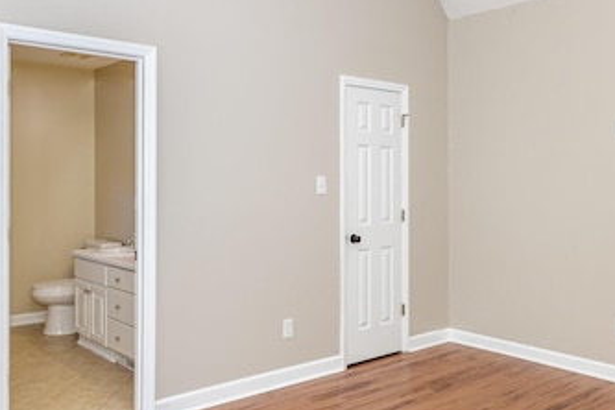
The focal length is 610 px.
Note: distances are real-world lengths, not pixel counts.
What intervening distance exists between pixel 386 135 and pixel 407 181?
44 centimetres

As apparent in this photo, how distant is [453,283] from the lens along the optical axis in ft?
17.9

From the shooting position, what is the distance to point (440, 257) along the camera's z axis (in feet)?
17.7

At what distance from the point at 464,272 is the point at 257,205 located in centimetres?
226

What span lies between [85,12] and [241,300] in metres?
1.96

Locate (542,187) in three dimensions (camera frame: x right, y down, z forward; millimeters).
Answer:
(1786, -146, 4883)

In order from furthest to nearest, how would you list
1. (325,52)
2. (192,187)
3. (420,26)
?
1. (420,26)
2. (325,52)
3. (192,187)

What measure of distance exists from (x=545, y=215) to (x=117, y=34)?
11.3ft

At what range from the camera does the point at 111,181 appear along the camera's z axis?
5.91 metres

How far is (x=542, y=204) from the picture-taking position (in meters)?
4.89

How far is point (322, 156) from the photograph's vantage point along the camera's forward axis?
4344mm

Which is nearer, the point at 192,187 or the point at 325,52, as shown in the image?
the point at 192,187

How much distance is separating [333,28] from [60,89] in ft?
10.1

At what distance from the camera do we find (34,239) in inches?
227

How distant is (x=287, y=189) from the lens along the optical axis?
13.6 ft

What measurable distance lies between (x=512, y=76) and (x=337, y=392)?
282 centimetres

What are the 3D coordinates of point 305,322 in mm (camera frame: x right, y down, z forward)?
(-24, 802, 4300)

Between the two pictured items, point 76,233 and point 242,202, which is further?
point 76,233

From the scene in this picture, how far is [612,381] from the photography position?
450 cm

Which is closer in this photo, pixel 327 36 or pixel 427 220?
pixel 327 36

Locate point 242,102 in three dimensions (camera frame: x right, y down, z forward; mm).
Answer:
(-416, -655, 3841)

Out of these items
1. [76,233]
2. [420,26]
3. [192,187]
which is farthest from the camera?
[76,233]

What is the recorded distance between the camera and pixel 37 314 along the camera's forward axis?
19.1 feet
